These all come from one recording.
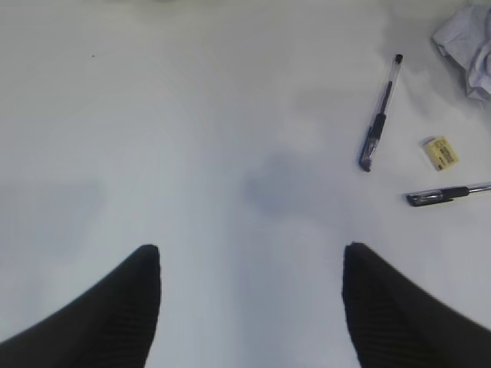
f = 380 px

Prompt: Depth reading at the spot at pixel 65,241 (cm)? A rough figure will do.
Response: Somewhere near 33 cm.

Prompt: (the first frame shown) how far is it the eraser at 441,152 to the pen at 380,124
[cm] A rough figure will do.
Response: About 7 cm.

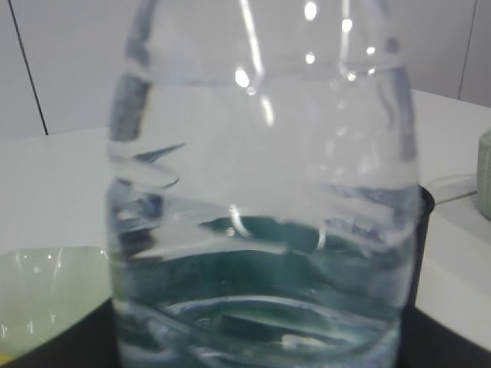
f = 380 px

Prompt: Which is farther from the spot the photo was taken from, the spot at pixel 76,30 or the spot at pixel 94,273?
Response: The spot at pixel 76,30 is deeper.

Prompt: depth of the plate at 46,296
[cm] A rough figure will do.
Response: Close to 33 cm.

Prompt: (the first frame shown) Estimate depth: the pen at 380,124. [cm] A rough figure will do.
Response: It's roughly 40 cm from the lens.

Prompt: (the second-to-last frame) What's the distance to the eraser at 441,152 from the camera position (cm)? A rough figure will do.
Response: Depth: 40 cm.

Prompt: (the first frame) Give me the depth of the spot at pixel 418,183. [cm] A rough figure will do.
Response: The depth is 40 cm.

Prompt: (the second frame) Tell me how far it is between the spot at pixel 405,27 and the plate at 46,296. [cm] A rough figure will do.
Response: It's about 108 cm.

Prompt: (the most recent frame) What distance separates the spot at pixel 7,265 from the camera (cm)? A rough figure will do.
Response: The camera is 33 cm from the spot at pixel 7,265.

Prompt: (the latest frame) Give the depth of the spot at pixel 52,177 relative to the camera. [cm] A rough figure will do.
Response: About 62 cm.

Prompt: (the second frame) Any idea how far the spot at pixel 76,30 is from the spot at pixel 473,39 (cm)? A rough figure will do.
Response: Best guess: 111 cm.

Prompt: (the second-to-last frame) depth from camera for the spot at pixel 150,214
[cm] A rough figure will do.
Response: It's 35 cm away.

